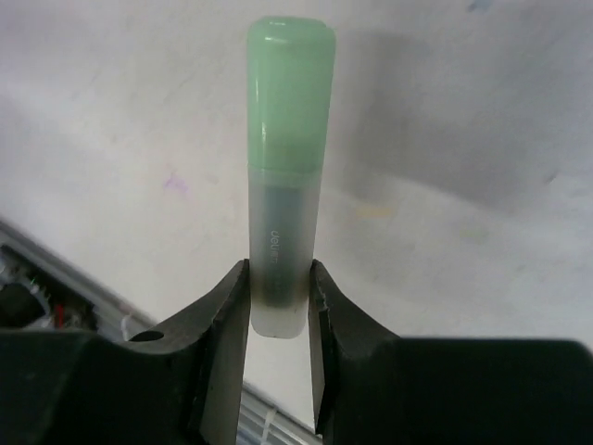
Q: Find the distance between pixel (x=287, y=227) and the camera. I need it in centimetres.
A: 12.1 cm.
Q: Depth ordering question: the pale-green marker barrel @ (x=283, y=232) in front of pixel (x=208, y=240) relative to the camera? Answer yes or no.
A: Yes.
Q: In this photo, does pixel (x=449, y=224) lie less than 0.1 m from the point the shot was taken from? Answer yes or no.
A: No.
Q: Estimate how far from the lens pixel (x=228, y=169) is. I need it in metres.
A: 0.247 m.
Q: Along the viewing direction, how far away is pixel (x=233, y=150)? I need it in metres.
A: 0.237 m.
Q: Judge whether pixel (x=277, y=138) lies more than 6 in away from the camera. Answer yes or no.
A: No.
